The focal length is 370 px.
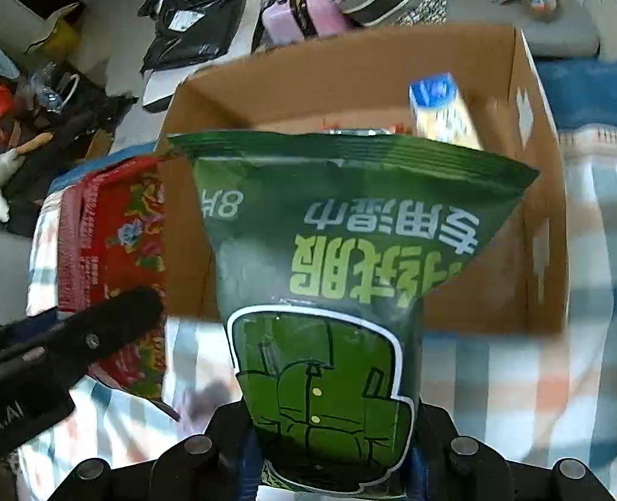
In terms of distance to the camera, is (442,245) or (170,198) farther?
(170,198)

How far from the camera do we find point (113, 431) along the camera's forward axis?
1.319 ft

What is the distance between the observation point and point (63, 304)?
14.8cm

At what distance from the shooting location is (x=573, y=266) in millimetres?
264

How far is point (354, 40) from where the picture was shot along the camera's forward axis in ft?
0.99

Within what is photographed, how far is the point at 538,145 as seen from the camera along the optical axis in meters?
0.24

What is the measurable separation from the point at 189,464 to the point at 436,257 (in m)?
0.07

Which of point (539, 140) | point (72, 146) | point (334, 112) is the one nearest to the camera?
point (539, 140)

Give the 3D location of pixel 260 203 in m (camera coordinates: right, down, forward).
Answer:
(-0.010, -0.010, 0.076)

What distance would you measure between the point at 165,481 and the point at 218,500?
1.2cm

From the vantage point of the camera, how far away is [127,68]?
6.863ft

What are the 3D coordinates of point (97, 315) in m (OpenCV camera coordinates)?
(-0.077, 0.022, 0.117)

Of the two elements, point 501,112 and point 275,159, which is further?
point 501,112

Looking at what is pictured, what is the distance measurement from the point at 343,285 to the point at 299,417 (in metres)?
0.04

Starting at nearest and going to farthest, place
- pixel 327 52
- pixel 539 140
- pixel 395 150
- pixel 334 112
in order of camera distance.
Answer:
pixel 395 150
pixel 539 140
pixel 327 52
pixel 334 112

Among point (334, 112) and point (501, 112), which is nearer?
point (501, 112)

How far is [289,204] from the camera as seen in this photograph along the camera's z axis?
0.07 m

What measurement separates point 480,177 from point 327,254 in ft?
0.11

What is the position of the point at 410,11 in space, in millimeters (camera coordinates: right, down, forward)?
(257, -646, 811)

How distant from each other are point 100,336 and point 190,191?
0.970 feet

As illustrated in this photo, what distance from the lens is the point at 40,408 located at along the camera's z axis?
7.1 cm

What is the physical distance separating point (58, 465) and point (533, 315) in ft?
2.32

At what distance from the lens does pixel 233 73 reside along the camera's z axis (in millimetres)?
360
